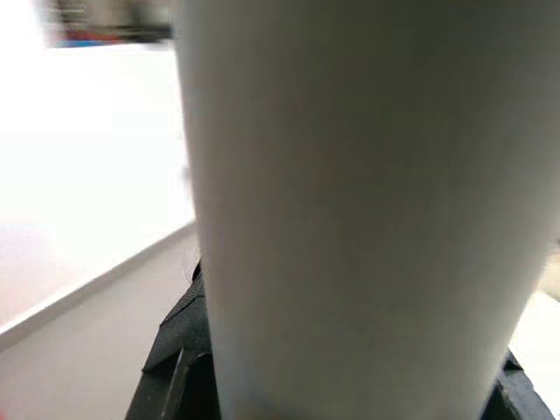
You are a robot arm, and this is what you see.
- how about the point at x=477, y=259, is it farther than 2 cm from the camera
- Yes
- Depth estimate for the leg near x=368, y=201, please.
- 4.5 cm
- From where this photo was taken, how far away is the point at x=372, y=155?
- 4.3 cm
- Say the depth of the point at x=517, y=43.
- 3.9 cm
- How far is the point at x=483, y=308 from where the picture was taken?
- 5.4 cm
